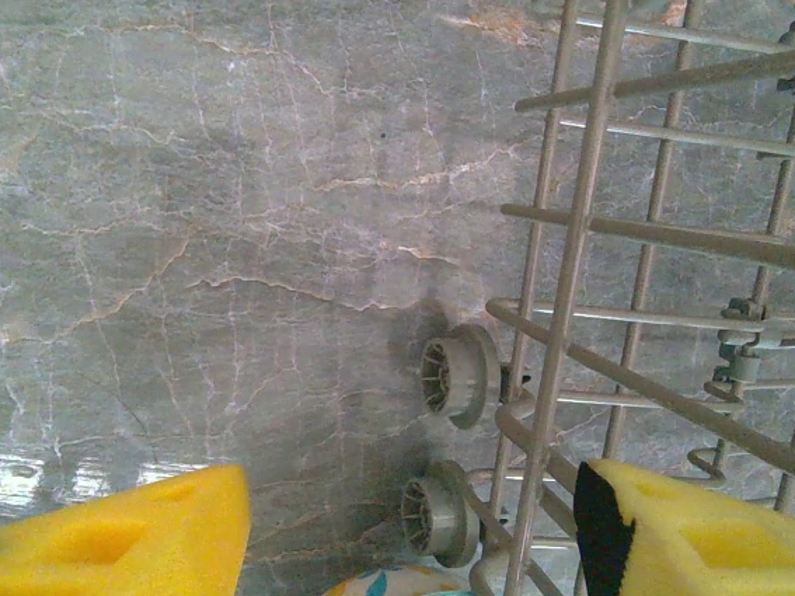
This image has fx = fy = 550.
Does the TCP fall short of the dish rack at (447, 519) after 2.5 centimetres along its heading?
yes
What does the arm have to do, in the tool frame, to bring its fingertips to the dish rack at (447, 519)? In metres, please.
right 0.012 metres, then down 0.070 metres, then forward 0.055 metres
